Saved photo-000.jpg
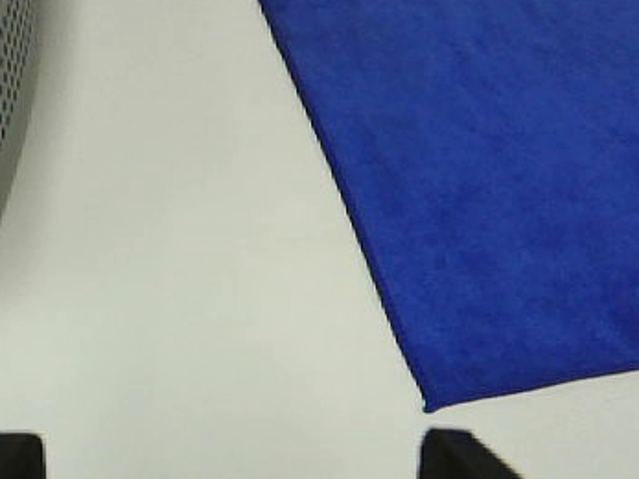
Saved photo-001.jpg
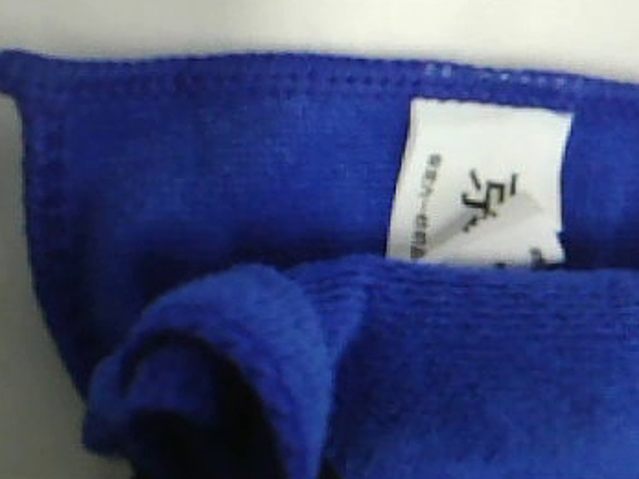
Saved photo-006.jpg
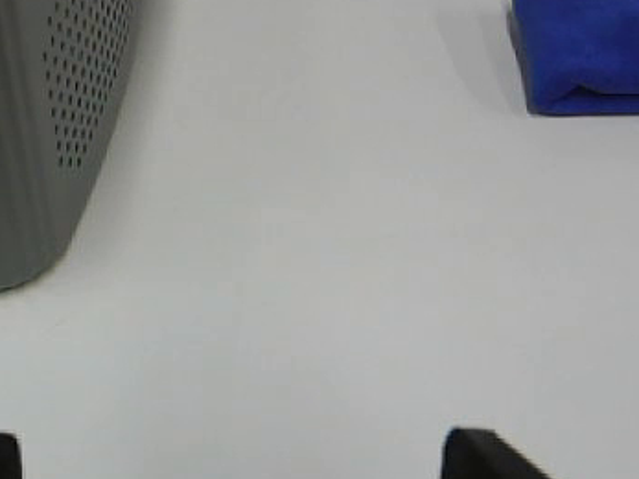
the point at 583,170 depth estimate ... 53 cm.
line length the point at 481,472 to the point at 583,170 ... 45 cm.
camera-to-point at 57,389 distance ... 41 cm.
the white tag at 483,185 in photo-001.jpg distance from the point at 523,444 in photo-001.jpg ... 4 cm.
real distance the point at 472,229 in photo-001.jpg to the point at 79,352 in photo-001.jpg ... 6 cm.
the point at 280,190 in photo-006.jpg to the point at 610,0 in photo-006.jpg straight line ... 22 cm.
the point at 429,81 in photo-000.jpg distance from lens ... 57 cm.
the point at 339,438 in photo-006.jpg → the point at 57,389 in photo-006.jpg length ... 13 cm.
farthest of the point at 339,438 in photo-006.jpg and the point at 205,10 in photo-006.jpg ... The point at 205,10 in photo-006.jpg.
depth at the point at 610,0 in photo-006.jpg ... 55 cm.
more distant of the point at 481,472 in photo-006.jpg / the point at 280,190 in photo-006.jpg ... The point at 280,190 in photo-006.jpg.
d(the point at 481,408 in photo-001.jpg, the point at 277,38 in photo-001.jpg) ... 6 cm.
